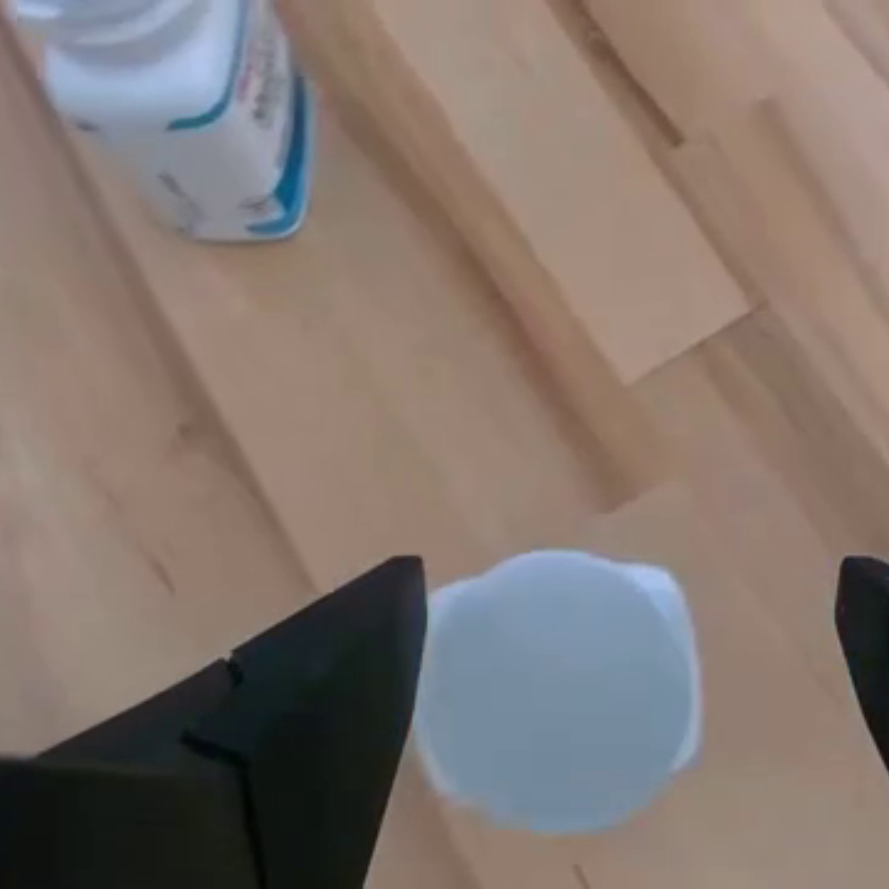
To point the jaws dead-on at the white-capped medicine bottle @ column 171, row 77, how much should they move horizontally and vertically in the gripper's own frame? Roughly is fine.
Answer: 0.09 m left, 0.07 m up
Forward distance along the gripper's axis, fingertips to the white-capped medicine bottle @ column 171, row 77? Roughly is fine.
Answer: 0.08 m
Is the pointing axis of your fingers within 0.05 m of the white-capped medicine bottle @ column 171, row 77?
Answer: No
